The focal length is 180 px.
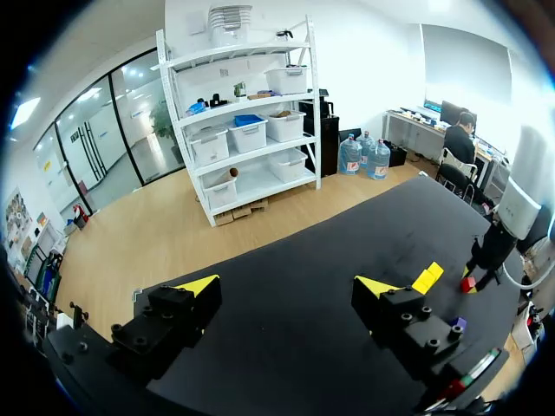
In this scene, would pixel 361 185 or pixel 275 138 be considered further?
pixel 361 185

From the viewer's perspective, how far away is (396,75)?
5.583 ft

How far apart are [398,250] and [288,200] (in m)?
1.370

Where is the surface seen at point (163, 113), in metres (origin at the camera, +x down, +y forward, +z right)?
(-1.418, 1.919, -1.770)

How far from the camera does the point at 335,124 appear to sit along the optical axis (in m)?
1.630

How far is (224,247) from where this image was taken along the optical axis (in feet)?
4.394

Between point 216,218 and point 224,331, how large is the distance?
1371 millimetres

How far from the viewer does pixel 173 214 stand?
5.569ft

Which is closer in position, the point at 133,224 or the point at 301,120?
the point at 301,120

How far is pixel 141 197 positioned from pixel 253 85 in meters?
2.148

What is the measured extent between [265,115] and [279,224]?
101.0cm

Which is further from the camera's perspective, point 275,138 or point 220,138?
point 275,138

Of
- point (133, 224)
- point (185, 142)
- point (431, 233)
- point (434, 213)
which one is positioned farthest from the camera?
point (133, 224)

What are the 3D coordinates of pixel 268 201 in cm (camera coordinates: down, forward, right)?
(-9.9, 173.2, -16.6)

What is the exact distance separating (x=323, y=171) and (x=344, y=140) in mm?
542

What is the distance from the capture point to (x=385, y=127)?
7.104 feet

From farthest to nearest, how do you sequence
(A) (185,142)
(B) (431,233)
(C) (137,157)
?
(C) (137,157), (A) (185,142), (B) (431,233)

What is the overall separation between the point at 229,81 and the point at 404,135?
2.623 metres

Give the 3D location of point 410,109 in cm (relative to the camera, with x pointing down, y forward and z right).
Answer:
(-140.6, 177.9, 171.3)

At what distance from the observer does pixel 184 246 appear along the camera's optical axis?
1360 millimetres

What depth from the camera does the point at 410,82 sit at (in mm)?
1750

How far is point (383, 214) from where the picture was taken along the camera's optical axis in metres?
0.490

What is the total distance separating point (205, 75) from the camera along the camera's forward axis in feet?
3.733
